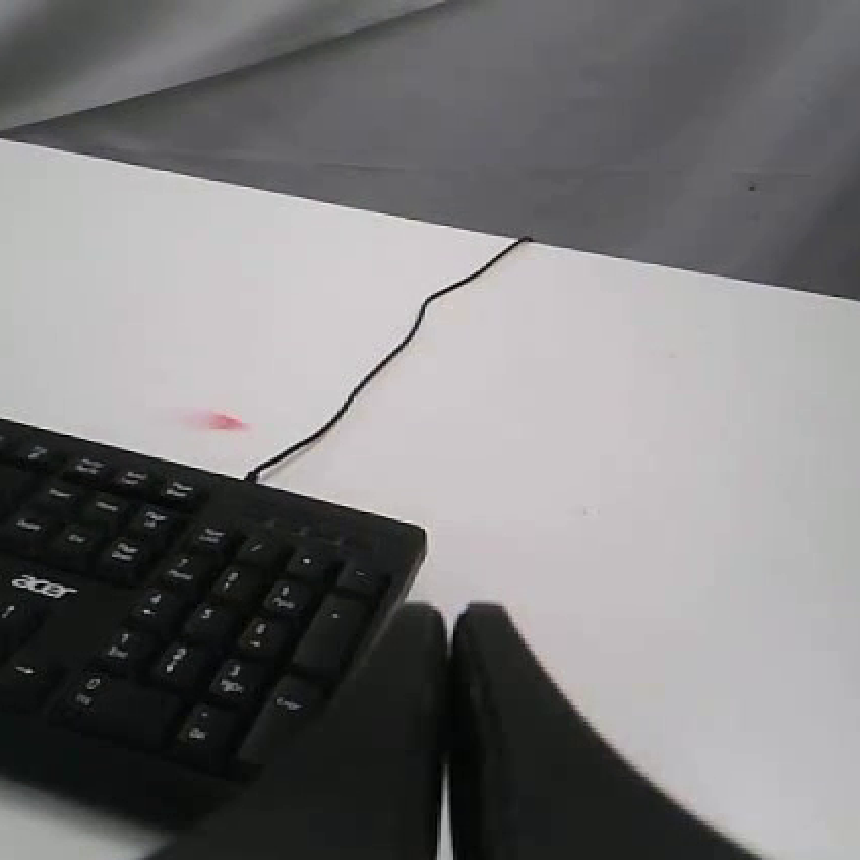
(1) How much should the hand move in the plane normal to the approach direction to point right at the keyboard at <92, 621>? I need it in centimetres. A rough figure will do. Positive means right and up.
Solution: [-11, -10]
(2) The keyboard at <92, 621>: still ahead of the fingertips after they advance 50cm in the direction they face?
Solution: no
